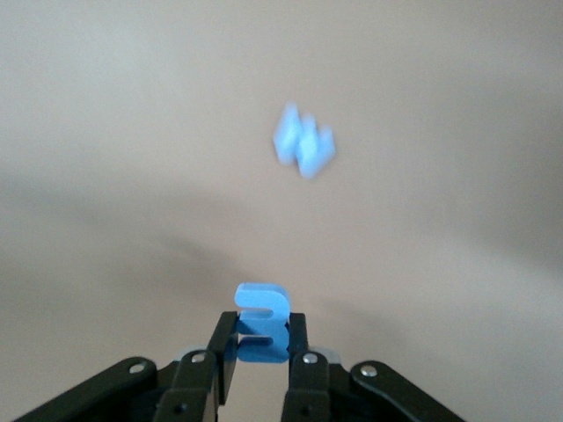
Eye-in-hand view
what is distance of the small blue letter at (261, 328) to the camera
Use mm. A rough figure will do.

roughly 145mm

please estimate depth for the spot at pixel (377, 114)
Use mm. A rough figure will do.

roughly 247mm

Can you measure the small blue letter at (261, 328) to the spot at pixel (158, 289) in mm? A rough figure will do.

roughly 152mm

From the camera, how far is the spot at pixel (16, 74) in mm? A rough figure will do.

roughly 262mm

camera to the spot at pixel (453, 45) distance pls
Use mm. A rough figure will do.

roughly 240mm

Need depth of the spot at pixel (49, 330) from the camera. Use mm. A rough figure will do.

roughly 276mm

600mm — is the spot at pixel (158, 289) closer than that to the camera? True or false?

true

